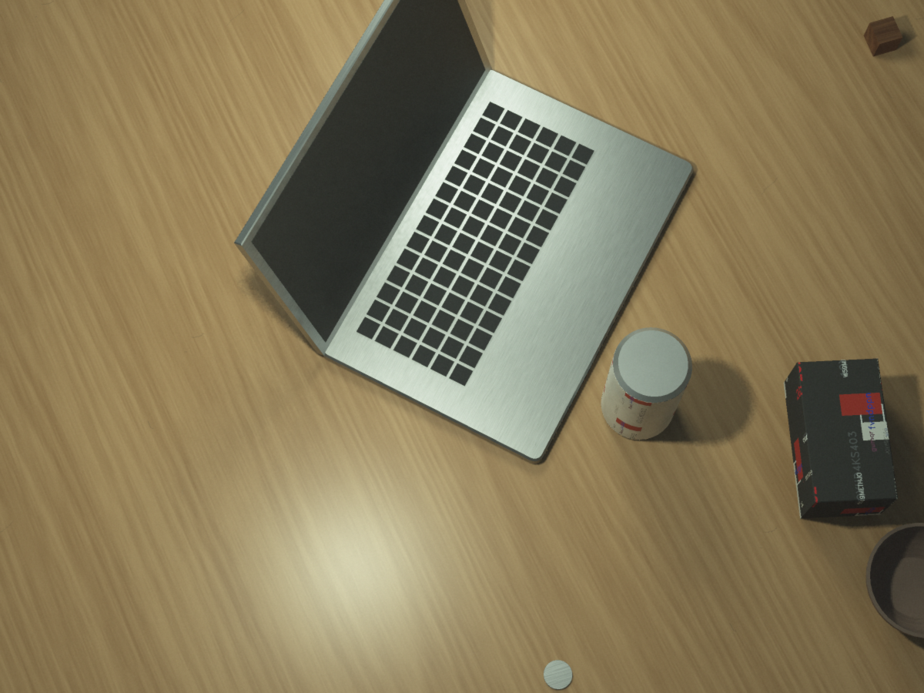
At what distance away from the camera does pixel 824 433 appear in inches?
53.73

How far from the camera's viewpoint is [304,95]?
1.536 metres

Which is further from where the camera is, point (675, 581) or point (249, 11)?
point (249, 11)

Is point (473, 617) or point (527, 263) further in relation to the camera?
point (527, 263)

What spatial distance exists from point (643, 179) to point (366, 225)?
0.270 m

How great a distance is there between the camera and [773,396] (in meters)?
1.440

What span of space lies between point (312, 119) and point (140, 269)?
273 mm

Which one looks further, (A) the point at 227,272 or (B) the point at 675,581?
(A) the point at 227,272

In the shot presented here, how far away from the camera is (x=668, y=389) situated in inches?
51.72

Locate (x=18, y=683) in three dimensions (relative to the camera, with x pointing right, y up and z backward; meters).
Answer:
(-0.377, -0.286, -1.354)

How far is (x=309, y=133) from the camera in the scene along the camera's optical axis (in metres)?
1.297

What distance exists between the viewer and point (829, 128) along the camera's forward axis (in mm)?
1527

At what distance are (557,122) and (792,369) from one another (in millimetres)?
327

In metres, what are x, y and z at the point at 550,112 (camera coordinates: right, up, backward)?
(0.085, 0.223, -1.518)

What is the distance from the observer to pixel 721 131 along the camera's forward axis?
5.005 feet

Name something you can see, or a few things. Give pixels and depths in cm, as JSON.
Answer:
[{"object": "block", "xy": [882, 36], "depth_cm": 153.2}, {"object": "laptop", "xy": [459, 229], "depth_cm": 147.8}]

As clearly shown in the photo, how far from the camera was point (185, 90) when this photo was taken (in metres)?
1.537

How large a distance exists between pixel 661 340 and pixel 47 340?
1.835 feet
